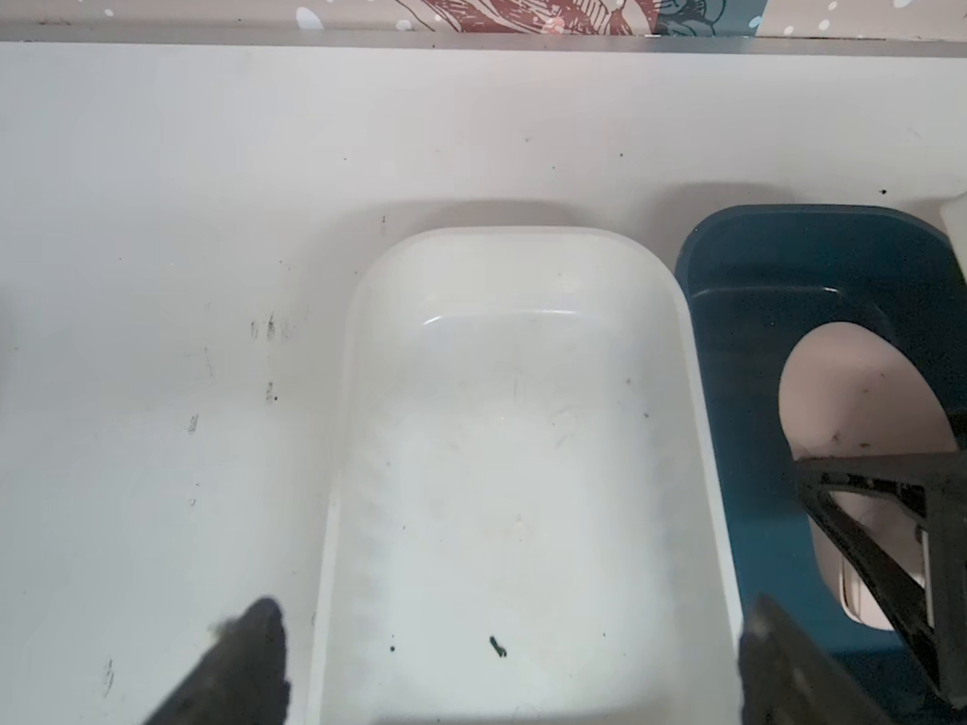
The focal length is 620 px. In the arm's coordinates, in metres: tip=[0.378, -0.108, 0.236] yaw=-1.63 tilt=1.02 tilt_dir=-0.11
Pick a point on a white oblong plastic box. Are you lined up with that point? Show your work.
White oblong plastic box: pixel (528, 670)
Going straight down, the gripper lands at: (469, 662)
Error right in the image ≈ 0.027 m
Error up in the image ≈ -0.003 m
Image right, in the arm's axes = (cos(yaw), sin(yaw)) = (cos(-1.63), sin(-1.63)) = (-0.059, -0.998)
Image up, in the arm's axes = (-sin(yaw), cos(yaw)) = (0.998, -0.059)
Move = error right · image right + error up · image up = 0.027 · (-0.059, -0.998) + (-0.003) · (0.998, -0.059) = (-0.005, -0.027) m
Target = tip + move = (0.378, -0.108) + (-0.005, -0.027) = (0.373, -0.135) m
Length of the move = √((-0.005)² + (-0.027)²) = 0.027 m
Lined up (within 0.02 m)? 0.027 ≥ 0.02, so no
